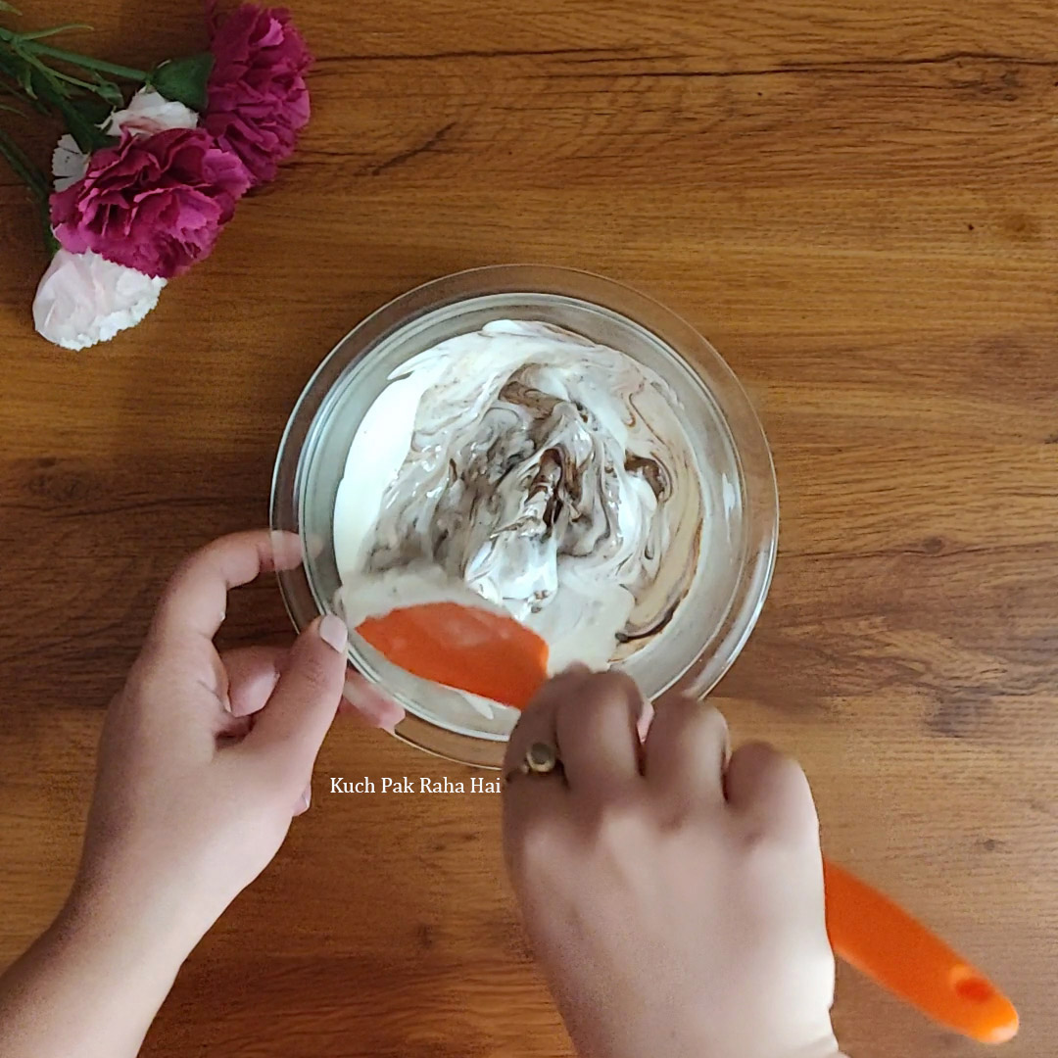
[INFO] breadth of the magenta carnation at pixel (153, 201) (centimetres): 7
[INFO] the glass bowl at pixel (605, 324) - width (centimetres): 19
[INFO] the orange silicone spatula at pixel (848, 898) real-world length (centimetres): 23
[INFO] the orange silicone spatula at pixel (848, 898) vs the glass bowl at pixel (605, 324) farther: glass bowl
